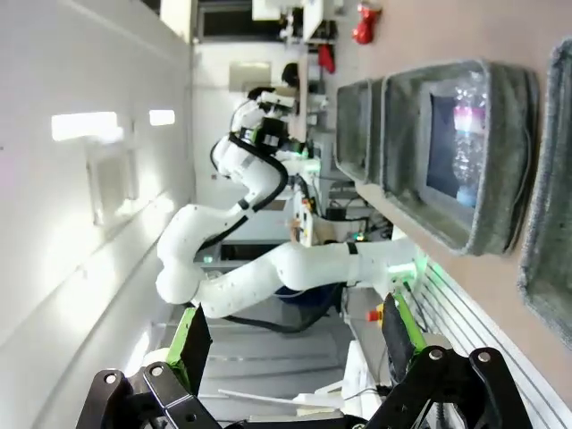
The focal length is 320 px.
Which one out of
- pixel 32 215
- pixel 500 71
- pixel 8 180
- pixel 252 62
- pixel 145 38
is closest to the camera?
pixel 500 71

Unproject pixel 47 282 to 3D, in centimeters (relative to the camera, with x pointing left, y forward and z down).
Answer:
(152.2, 170.1, 37.8)

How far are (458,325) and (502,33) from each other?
61.2 centimetres

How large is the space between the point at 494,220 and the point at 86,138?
2670mm

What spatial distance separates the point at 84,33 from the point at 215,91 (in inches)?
100.99

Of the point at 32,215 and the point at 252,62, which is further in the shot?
the point at 252,62

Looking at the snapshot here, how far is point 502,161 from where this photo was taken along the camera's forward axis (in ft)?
0.96

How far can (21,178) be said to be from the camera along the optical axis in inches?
58.10

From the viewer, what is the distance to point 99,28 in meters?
2.12

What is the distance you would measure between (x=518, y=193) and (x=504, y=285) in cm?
12.9

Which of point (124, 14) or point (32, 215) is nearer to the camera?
point (32, 215)

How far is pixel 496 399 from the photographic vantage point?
0.236ft

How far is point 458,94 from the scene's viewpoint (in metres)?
0.42

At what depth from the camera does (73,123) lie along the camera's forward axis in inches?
78.42

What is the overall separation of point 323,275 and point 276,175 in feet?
0.93

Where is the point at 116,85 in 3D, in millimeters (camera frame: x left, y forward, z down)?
(1542, 2560, -1284)

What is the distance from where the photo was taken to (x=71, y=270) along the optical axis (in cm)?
199.0

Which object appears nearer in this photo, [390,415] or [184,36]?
[390,415]

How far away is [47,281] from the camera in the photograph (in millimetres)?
1702

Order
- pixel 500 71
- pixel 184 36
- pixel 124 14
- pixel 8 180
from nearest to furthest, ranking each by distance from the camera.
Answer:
pixel 500 71 → pixel 8 180 → pixel 124 14 → pixel 184 36

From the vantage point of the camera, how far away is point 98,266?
2.37 meters

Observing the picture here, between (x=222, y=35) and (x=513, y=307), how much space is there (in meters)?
4.80

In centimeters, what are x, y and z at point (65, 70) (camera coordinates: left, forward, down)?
(158.0, 180.4, -111.8)
